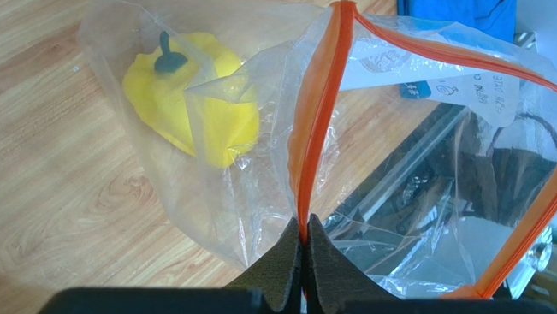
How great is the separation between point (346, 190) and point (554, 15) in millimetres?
470

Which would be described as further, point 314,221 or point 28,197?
point 28,197

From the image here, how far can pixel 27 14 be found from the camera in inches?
9.18

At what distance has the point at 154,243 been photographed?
0.30 metres

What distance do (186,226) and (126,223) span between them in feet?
0.15

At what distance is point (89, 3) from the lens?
0.25 m

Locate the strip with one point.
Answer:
(311,154)

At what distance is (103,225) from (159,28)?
0.15m

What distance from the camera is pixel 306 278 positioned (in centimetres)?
8.4

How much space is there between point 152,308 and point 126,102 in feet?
0.86

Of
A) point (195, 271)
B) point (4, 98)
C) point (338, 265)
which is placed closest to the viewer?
point (338, 265)

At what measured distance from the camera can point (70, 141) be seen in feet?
0.85

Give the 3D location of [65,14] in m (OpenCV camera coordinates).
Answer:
(-0.132, -0.088, 0.243)

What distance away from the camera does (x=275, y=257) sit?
9.8cm

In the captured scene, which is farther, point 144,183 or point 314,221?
point 144,183

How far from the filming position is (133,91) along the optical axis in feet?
0.89

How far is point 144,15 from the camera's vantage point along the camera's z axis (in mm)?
267

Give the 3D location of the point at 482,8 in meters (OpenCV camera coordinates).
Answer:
(0.261, -0.190, 0.460)
